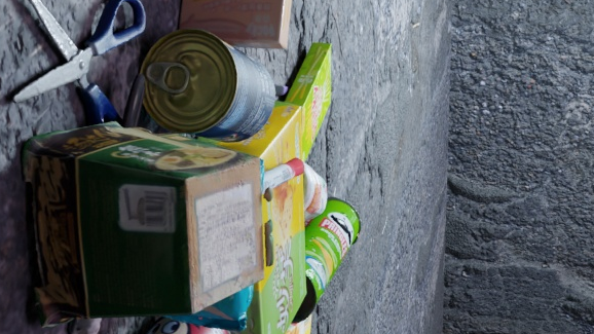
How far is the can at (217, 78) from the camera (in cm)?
72.4
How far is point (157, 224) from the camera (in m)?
0.51
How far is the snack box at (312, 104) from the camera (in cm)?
110.9
